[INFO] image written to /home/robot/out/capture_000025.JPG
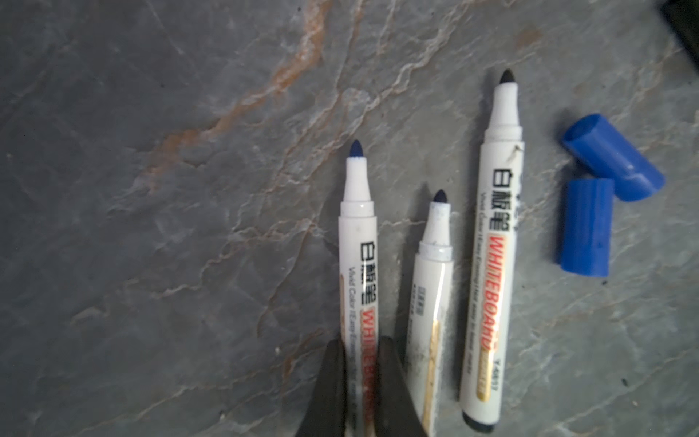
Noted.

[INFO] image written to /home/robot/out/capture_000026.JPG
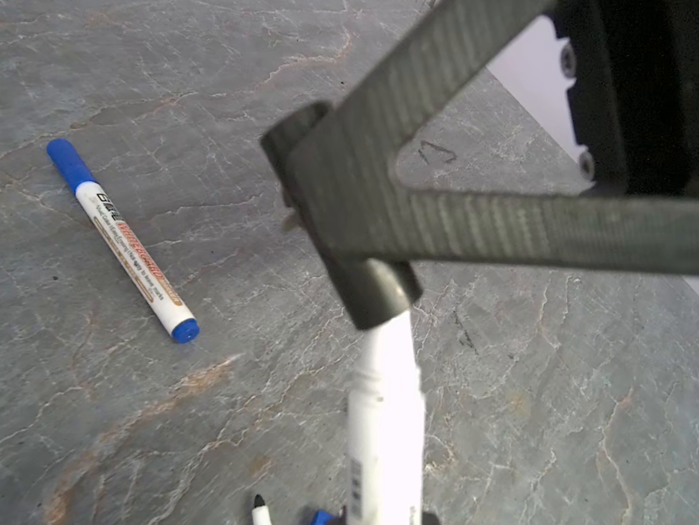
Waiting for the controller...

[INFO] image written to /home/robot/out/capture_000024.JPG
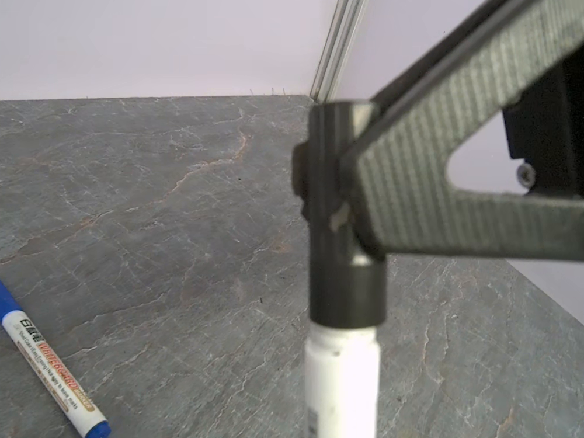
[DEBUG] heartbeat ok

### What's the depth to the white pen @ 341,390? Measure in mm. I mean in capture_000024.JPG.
61 mm

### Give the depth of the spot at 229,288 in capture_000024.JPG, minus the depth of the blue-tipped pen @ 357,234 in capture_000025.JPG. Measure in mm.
276 mm

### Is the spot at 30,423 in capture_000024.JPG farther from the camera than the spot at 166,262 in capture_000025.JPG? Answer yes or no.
yes

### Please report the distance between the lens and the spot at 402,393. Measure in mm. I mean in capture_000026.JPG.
68 mm

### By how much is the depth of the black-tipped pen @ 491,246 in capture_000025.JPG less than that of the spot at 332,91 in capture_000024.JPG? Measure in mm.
717 mm

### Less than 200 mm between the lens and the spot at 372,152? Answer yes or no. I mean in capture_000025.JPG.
yes

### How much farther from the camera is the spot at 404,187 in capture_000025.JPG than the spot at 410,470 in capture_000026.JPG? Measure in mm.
26 mm

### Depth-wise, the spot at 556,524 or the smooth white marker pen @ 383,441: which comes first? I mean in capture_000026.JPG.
the smooth white marker pen @ 383,441

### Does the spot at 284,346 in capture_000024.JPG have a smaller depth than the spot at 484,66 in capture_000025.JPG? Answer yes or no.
no

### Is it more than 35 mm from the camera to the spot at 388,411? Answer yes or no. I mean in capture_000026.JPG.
yes

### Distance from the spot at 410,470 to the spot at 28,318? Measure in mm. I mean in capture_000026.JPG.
213 mm

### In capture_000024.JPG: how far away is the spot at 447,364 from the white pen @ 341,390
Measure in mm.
350 mm

